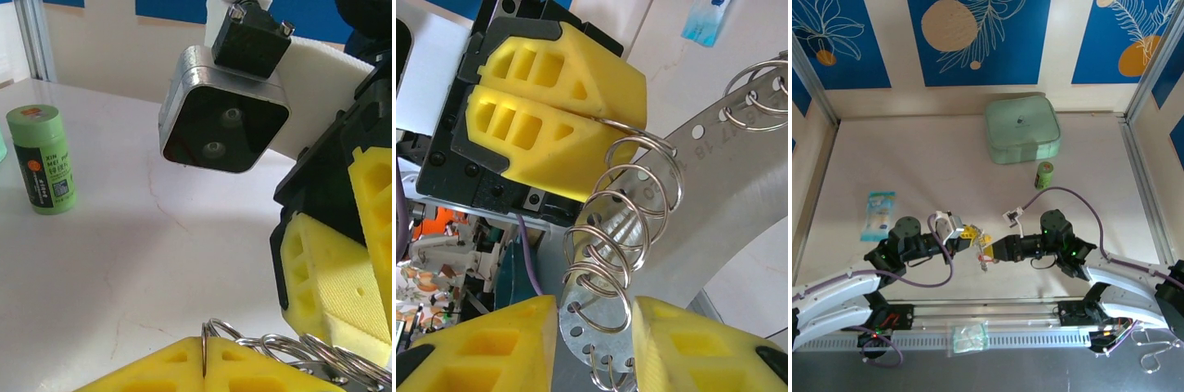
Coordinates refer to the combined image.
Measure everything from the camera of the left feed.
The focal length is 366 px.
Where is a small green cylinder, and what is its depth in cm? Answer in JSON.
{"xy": [42, 160], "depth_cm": 35.9}
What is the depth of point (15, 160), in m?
0.486
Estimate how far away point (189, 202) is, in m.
0.436
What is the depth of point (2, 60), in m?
0.725
